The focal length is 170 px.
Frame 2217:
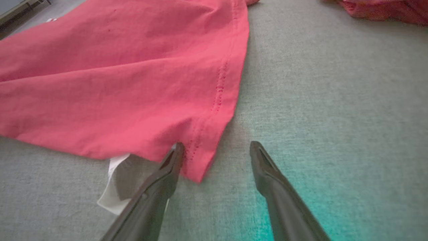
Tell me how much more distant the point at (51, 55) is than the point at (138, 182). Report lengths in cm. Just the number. 3.3
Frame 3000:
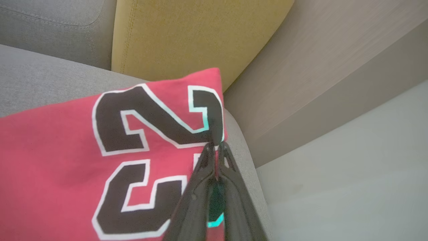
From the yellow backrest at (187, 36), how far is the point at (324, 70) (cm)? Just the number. 27.1
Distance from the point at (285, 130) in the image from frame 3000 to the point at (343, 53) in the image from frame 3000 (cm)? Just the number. 18.1
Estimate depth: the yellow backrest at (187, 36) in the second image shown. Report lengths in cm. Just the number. 32.1
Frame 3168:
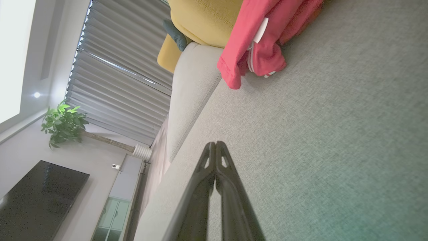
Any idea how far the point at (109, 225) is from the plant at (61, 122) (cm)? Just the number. 206.2
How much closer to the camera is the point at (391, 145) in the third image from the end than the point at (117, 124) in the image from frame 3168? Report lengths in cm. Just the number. 392.8
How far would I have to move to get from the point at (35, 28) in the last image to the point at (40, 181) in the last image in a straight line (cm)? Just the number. 233.7
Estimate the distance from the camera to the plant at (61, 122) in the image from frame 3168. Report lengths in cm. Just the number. 282.1
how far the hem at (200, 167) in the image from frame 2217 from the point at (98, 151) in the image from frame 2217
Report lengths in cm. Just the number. 7.7
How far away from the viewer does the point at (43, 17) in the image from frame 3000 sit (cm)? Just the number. 29.4
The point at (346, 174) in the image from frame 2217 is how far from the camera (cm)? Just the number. 9.4
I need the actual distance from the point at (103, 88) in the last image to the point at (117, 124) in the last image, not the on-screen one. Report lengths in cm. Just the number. 89.1
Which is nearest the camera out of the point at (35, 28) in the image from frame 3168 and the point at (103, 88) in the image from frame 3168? point at (35, 28) in the image from frame 3168
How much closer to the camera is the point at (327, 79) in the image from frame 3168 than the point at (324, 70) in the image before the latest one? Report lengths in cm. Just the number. 15.6
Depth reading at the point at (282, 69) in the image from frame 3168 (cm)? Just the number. 20.3
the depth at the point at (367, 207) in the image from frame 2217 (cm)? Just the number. 8.6
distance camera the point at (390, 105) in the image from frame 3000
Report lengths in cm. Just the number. 28.0
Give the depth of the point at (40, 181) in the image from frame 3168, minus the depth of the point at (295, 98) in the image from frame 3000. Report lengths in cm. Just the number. 185.9
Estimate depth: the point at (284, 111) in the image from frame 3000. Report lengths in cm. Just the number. 37.2
